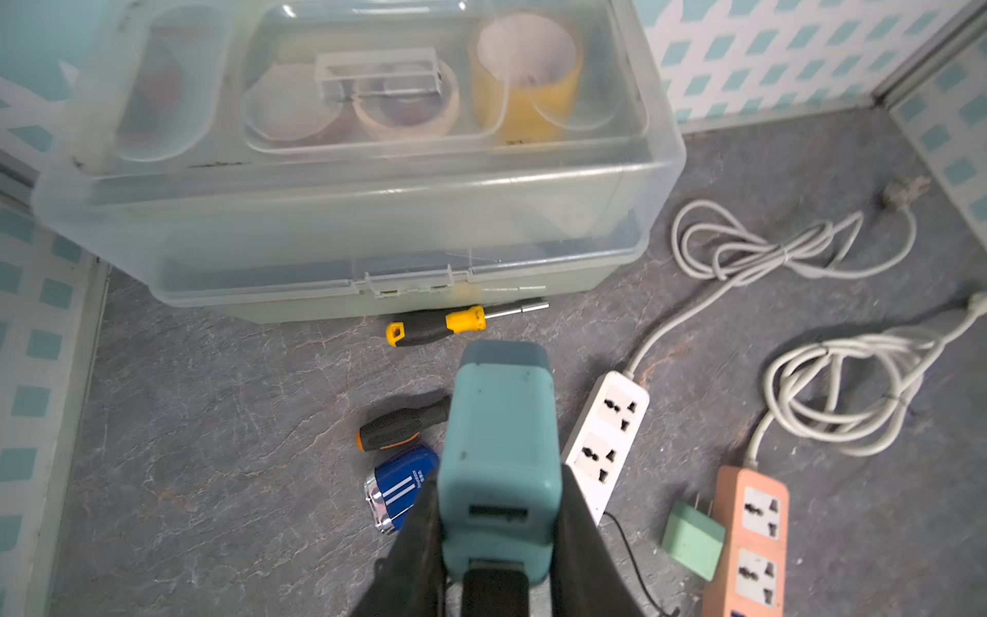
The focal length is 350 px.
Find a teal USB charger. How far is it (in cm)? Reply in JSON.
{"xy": [498, 470], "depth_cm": 7.5}
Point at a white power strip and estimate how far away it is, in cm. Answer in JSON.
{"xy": [608, 425], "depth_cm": 34.0}
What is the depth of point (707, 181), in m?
0.48
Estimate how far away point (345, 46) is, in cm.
24.2
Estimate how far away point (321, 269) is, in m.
0.26
